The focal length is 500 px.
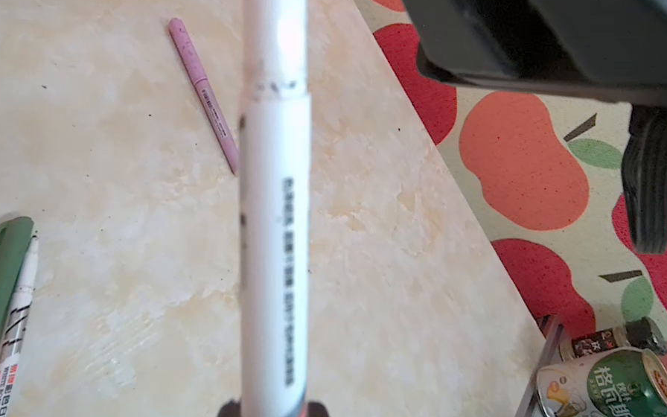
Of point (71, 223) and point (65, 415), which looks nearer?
point (65, 415)

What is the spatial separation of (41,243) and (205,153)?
0.470 feet

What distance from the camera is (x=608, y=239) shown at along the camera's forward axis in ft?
2.255

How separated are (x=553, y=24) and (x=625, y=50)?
0.011 metres

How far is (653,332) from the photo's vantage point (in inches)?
26.08

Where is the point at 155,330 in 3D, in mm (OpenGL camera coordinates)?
(-109, -68, -302)

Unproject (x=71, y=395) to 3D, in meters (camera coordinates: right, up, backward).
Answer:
(-0.136, -0.089, -0.256)

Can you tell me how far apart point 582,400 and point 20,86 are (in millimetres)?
589

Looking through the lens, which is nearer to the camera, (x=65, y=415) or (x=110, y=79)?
(x=65, y=415)

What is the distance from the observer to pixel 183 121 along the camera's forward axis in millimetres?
377

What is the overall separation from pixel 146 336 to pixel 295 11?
0.904ft

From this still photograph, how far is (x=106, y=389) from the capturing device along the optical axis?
10.64 inches

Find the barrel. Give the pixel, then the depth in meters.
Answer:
(274, 167), 0.067 meters

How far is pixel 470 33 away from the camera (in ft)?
0.313

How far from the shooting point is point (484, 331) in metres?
0.590

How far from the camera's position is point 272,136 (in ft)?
0.214

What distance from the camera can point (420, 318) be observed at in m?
0.511

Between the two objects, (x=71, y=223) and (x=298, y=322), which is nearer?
(x=298, y=322)
